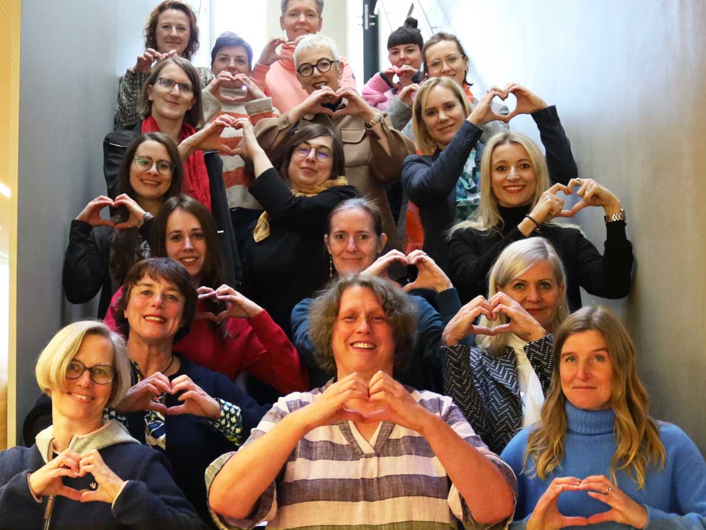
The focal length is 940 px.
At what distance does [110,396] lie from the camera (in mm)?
2252

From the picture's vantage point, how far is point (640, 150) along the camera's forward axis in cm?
280

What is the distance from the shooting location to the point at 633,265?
2.86 m

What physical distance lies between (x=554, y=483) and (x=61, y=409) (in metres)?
1.14

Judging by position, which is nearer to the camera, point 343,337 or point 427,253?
point 343,337

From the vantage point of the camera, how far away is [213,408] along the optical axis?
2.37 meters

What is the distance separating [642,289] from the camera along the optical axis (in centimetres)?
279

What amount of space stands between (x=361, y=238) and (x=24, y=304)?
1073mm

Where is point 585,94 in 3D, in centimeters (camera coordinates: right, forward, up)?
(83, 337, 61)

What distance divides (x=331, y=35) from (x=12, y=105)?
18.3 feet

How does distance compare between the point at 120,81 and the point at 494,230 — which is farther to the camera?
the point at 120,81

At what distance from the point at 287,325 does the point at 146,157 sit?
78 centimetres

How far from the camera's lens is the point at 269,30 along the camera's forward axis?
8007 millimetres

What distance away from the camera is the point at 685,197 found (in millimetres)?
2457

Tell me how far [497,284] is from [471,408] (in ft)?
1.45

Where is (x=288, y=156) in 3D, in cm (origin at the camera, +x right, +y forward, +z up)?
(-25, 358, 41)

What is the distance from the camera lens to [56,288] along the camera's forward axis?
125 inches

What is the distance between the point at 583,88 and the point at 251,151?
4.06 ft

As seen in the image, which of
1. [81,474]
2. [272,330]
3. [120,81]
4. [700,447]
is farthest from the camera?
[120,81]

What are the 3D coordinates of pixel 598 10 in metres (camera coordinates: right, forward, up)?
(0.83, 3.19, 0.86)

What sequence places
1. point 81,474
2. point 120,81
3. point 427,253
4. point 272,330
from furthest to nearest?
1. point 120,81
2. point 427,253
3. point 272,330
4. point 81,474

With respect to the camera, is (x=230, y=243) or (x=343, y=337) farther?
(x=230, y=243)

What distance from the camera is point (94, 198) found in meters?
3.81
